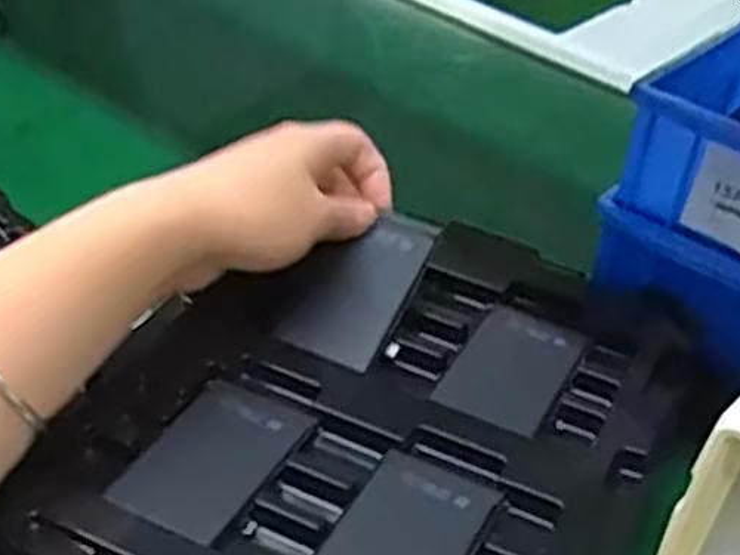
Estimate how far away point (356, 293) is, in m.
0.460
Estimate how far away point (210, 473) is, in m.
0.394
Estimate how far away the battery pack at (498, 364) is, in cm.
45.5
